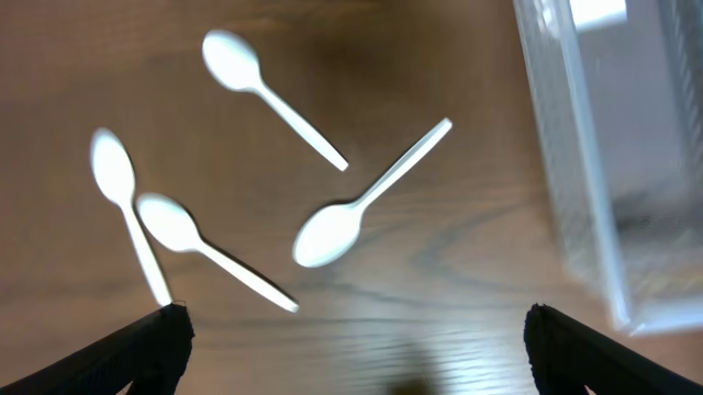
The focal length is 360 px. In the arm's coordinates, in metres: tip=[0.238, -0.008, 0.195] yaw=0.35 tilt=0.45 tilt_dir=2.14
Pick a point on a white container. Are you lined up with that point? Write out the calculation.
White container: pixel (616, 76)
Spot straight below the gripper: (378, 233)
Offset right in the image ≈ 0.184 m
Offset up in the image ≈ 0.128 m
Image right, in the arm's axes = (cos(yaw), sin(yaw)) = (cos(0.35), sin(0.35)) = (0.939, 0.343)
Image up, in the arm's axes = (-sin(yaw), cos(yaw)) = (-0.343, 0.939)
Move = offset right × image right + offset up × image up = 0.184 × (0.939, 0.343) + 0.128 × (-0.343, 0.939) = (0.129, 0.183) m
Goal = tip + move = (0.238, -0.008) + (0.129, 0.183) = (0.367, 0.175) m
Distance to move = √(0.129² + 0.183²) = 0.224 m
Lined up (within 0.02 m)? 0.224 ≥ 0.02, so no
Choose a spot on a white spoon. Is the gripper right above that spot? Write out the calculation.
White spoon: pixel (169, 224)
Spot straight below the gripper: (378, 233)
Offset right in the image ≈ -0.188 m
Offset up in the image ≈ 0.003 m
Image right, in the arm's axes = (cos(yaw), sin(yaw)) = (cos(0.35), sin(0.35)) = (0.939, 0.343)
Image up, in the arm's axes = (-sin(yaw), cos(yaw)) = (-0.343, 0.939)
Move = offset right × image right + offset up × image up = -0.188 × (0.939, 0.343) + 0.003 × (-0.343, 0.939) = (-0.178, -0.062) m
Goal = tip + move = (0.238, -0.008) + (-0.178, -0.062) = (0.060, -0.070) m
Distance to move = √((-0.178)² + (-0.062)²) = 0.188 m
Lined up (within 0.02 m)? 0.188 ≥ 0.02, so no
